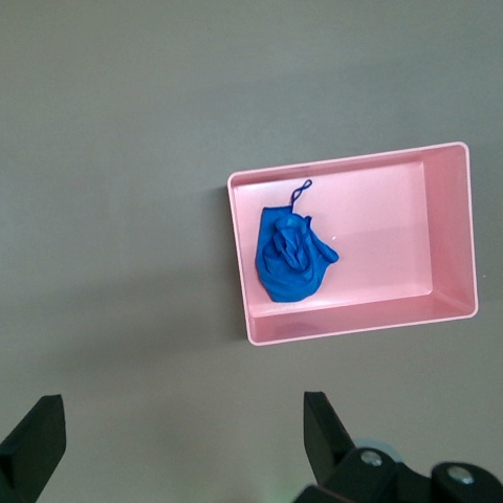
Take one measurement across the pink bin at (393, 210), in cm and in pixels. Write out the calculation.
Actual size ≈ 33.0 cm
Edge pixels: (237, 260), (471, 228)
Apparent size = sqrt((471 - 237)^2 + (260 - 228)^2) = 236 px
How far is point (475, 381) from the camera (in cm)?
67.3
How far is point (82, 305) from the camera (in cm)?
66.8
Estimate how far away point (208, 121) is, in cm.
62.6
